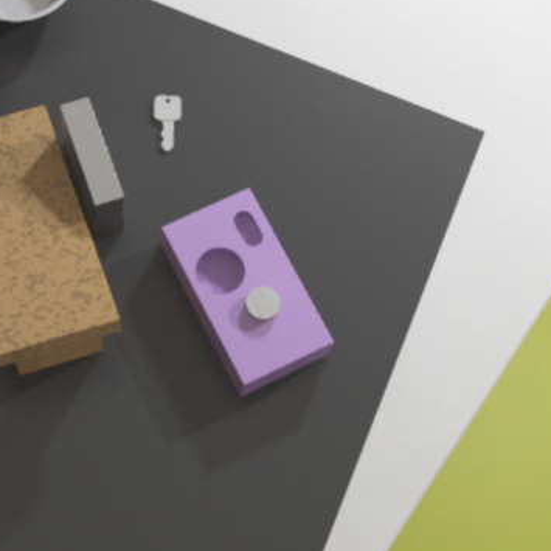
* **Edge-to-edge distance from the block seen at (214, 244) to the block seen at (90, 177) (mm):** 28
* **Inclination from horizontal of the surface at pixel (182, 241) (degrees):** 0
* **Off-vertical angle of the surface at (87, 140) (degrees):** 90
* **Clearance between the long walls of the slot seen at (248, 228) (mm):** 14
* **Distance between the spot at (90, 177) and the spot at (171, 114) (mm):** 110
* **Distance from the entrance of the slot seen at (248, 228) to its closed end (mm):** 8
